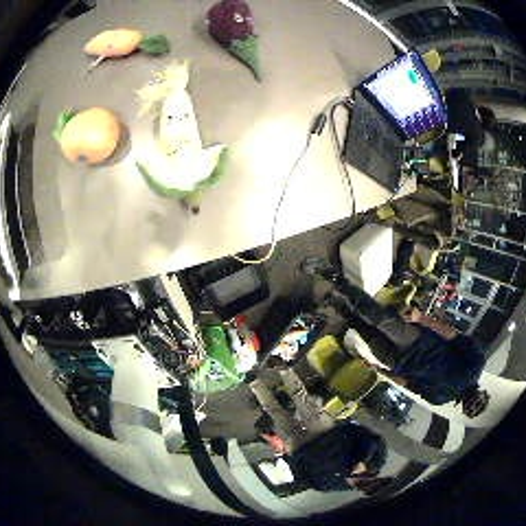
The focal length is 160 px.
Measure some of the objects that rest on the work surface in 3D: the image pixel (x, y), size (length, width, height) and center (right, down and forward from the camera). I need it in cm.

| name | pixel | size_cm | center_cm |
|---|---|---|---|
| plush banana toy | [178, 167] | [28.8, 13.2, 5.5] | [-15.4, -20.6, 17.1] |

